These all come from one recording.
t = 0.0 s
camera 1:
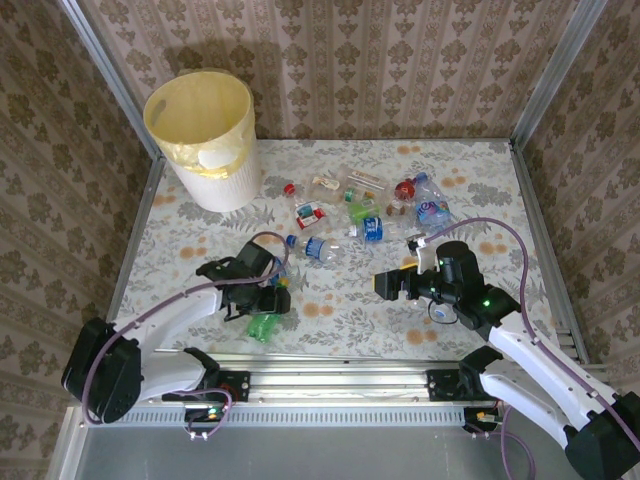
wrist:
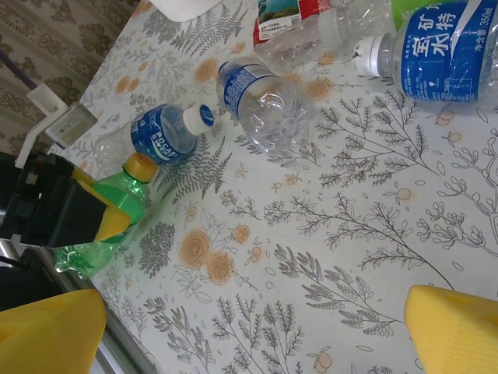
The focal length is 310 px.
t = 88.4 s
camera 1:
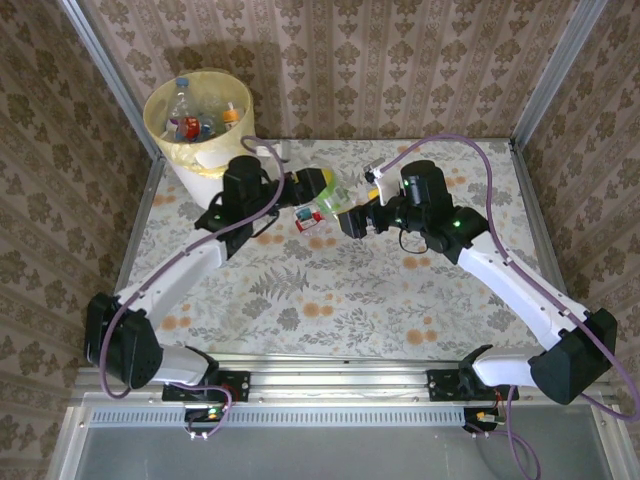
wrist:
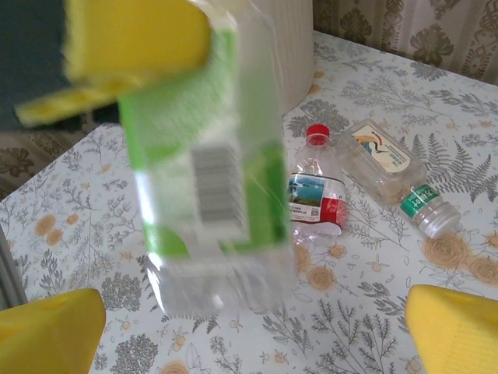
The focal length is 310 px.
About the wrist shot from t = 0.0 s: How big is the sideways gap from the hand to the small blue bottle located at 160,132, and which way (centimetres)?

Left by 9.6 centimeters

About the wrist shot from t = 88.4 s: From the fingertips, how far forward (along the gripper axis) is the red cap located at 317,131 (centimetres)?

34.1 centimeters

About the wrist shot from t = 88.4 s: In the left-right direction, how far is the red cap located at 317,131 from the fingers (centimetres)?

Right by 9.3 centimeters

